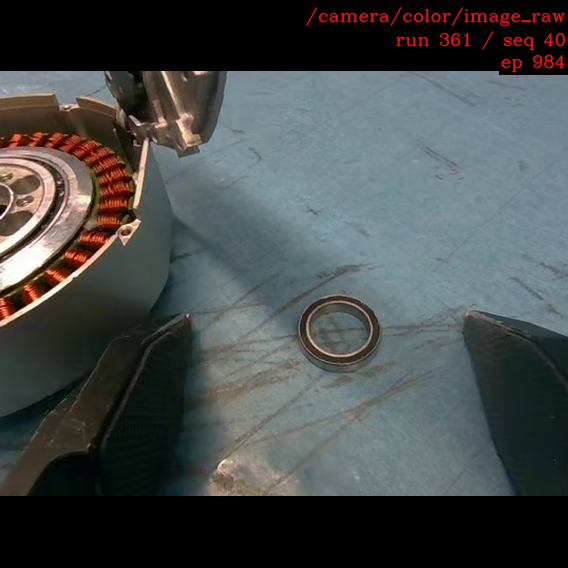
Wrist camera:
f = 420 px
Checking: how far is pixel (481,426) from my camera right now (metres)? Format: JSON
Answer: {"value_m": 0.091}
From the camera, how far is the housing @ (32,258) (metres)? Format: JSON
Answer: {"value_m": 0.092}
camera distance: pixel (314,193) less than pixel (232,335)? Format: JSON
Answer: {"value": false}
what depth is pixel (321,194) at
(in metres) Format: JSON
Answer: {"value_m": 0.140}
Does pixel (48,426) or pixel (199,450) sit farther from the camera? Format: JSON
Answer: {"value": "pixel (199,450)"}
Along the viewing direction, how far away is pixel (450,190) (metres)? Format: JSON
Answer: {"value_m": 0.139}
